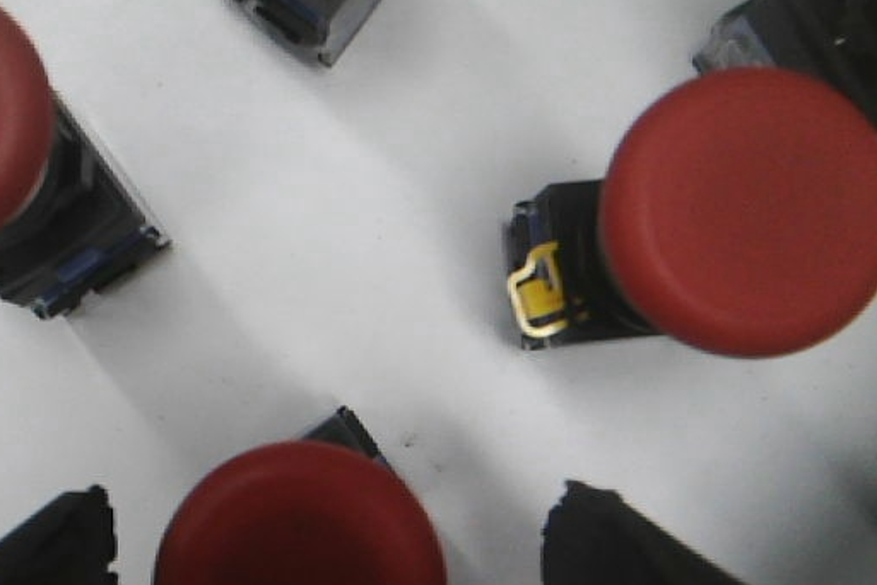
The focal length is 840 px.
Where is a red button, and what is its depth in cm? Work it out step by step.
Position in the image: (739, 194)
Opposite edges: (739, 70), (739, 354)
Size in the image = 354 - 70 = 284 px
True size ≈ 3.7 cm
Depth = focal length * true size / size in the image = 840 * 3.7 / 284 = 10.9 cm
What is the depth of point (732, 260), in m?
0.108
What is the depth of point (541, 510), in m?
0.182
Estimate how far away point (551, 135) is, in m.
0.185
